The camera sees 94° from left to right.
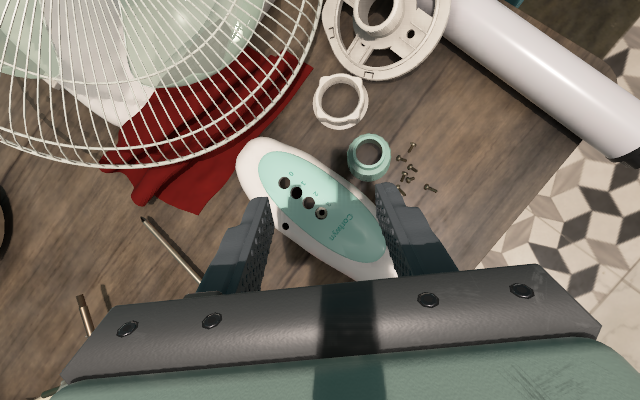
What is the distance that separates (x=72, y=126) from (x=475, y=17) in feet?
1.607

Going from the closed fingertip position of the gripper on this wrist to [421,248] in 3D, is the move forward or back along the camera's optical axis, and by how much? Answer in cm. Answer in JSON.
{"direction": "back", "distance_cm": 6.0}

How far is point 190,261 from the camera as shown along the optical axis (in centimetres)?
36.2

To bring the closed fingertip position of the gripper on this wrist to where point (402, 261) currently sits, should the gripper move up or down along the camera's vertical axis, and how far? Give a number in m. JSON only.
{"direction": "down", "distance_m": 0.019}

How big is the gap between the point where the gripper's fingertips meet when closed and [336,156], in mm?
183

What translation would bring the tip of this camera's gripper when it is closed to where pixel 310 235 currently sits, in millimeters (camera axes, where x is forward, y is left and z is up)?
(144, 12, -33)

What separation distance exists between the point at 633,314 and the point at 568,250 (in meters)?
0.265

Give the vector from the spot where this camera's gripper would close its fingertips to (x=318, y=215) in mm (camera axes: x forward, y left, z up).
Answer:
(140, 3, -13)

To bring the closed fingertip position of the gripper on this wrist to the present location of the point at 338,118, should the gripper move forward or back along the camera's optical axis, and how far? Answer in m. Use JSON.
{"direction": "forward", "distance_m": 0.160}

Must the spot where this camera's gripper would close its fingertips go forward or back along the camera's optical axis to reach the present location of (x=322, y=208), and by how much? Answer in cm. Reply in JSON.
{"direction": "forward", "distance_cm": 14.0}

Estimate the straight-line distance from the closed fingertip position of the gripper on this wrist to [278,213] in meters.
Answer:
0.160

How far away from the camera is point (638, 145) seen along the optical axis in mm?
256

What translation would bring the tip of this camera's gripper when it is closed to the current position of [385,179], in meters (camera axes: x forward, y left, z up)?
(0.166, -0.071, 0.026)

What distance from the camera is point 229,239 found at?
12.5 cm

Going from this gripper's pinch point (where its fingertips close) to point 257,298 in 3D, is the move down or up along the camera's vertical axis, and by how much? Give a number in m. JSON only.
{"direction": "down", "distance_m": 0.022}

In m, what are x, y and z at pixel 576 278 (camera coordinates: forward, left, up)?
(0.964, -0.828, -0.253)

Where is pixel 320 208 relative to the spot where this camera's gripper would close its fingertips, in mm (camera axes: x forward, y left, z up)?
(140, 1, -5)

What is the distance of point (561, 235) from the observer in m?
0.974

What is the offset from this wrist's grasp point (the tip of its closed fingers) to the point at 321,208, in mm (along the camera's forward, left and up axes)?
(140, 0, -5)
